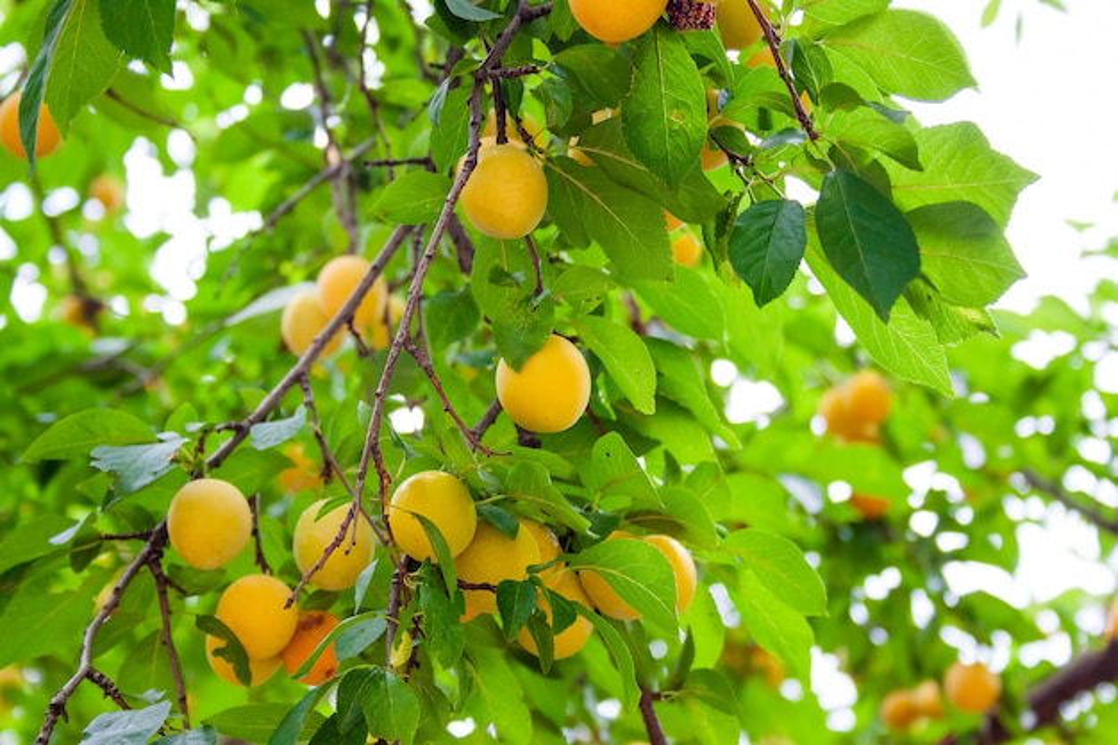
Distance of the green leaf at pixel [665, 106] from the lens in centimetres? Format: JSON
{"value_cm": 56.4}
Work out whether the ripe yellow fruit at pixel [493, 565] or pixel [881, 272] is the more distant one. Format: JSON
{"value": "ripe yellow fruit at pixel [493, 565]"}
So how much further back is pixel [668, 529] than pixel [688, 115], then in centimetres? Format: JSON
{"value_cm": 9.0}
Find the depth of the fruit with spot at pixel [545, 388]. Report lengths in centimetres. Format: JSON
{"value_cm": 61.1}
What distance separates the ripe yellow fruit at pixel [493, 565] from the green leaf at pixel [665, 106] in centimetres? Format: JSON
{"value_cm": 15.7}
